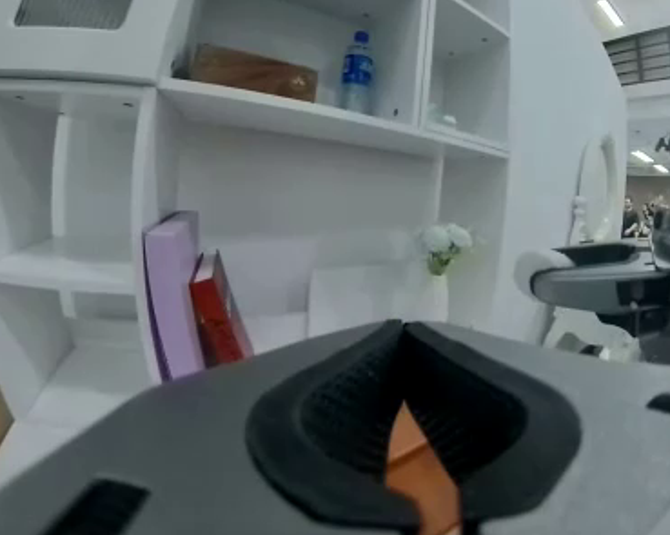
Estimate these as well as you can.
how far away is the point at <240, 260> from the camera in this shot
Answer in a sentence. In this image, the depth of the point at <240, 260> is roughly 668 mm.
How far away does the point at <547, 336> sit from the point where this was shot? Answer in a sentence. By my estimate, the point at <547, 336> is 1159 mm from the camera.
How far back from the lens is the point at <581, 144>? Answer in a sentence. By my estimate, the point at <581, 144> is 969 mm from the camera.
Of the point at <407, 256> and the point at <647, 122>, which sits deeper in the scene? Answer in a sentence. Comparing the point at <407, 256> with the point at <647, 122>, the object at greater depth is the point at <647, 122>.
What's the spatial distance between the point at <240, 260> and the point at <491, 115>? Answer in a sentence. The straight-line distance between the point at <240, 260> and the point at <491, 115> is 720 mm.
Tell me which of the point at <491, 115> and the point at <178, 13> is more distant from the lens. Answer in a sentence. Depth comparison of the point at <491, 115> and the point at <178, 13>: the farther is the point at <491, 115>.
